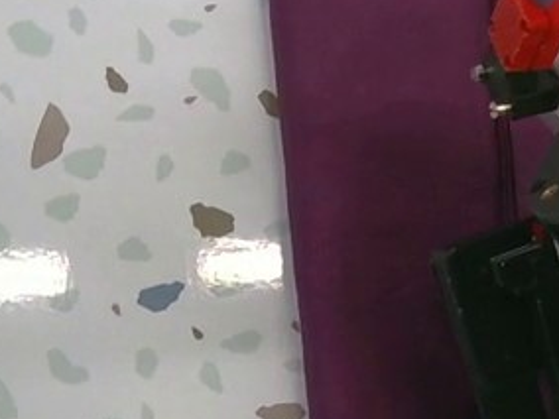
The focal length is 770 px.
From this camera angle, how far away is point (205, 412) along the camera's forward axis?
322 mm

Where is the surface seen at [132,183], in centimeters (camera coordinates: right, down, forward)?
(-6.0, -1.0, 33.5)

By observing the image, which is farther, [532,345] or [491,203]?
[491,203]

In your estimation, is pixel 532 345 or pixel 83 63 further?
pixel 83 63

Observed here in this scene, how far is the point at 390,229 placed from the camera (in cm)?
32.2

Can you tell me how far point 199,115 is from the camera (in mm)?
343

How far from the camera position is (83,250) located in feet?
1.075

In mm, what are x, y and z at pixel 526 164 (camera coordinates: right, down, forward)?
(108, -20, 329)

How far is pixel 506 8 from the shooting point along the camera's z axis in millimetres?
229

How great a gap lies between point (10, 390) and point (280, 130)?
15.5 centimetres

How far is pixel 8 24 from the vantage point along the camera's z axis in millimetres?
340

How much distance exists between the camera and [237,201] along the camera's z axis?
0.339m

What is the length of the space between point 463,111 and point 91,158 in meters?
0.158

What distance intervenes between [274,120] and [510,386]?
161 mm

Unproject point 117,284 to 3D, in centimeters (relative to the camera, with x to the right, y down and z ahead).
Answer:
(-6.6, 3.2, 32.7)

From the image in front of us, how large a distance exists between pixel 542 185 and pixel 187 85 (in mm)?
222

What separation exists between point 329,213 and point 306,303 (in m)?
0.039

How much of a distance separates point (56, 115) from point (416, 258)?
160mm

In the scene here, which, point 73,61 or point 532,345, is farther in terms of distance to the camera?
point 73,61

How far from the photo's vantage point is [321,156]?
1.064 feet

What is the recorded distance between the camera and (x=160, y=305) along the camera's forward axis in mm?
327
